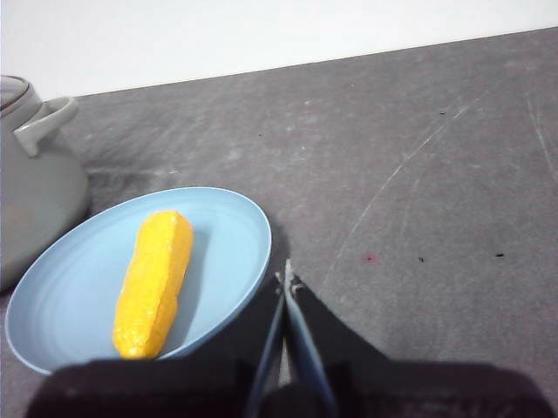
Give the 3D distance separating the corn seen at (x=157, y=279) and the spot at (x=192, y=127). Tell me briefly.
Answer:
Straight line: 34.5 cm.
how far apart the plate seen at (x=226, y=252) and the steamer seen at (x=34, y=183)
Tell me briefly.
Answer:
Roughly 16.6 cm in a straight line.
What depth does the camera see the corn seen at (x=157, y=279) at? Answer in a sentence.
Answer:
It's about 26.3 cm away.
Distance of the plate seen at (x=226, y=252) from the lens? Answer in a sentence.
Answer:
The camera is 32.3 cm from the plate seen at (x=226, y=252).
